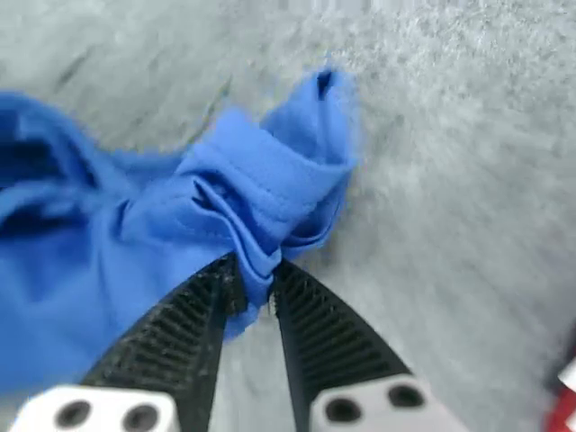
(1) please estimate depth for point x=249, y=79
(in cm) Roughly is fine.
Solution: 16 cm.
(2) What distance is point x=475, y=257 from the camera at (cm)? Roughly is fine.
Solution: 18 cm.
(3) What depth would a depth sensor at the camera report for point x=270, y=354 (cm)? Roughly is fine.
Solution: 18 cm.
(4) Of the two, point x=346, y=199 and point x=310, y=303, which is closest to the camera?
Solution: Point x=310, y=303.
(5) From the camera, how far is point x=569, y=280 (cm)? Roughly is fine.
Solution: 19 cm.
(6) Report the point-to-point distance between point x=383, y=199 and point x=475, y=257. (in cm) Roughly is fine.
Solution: 5 cm.
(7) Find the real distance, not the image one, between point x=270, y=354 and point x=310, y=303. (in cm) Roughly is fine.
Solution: 8 cm.
